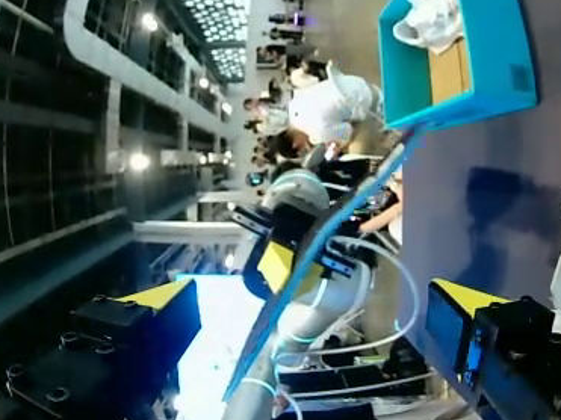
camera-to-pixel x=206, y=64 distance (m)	7.2
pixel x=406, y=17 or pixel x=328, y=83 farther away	pixel x=328, y=83
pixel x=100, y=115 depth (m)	5.3
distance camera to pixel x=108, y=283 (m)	5.8
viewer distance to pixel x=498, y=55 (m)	0.3
